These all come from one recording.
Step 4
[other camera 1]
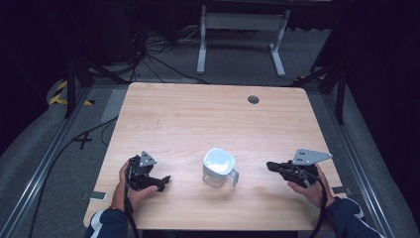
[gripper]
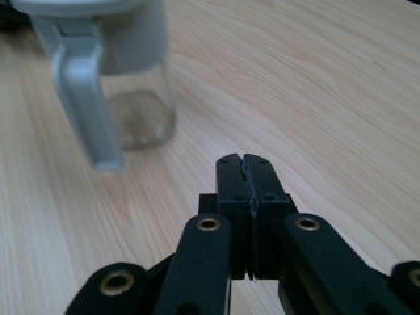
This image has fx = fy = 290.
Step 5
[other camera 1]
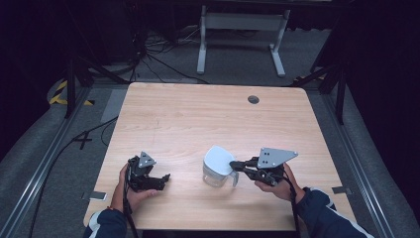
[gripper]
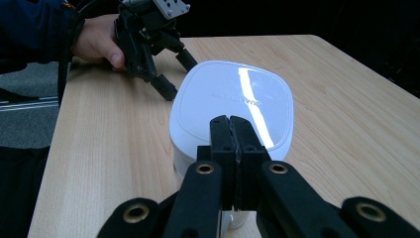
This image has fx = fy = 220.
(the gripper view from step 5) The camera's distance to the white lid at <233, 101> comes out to 14.1cm.
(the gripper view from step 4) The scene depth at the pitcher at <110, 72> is 17.6cm.
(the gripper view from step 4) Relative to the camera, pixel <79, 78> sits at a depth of 14.7cm.
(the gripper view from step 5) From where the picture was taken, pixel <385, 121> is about 34.4cm away.
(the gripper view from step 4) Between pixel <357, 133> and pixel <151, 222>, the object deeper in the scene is pixel <357, 133>.
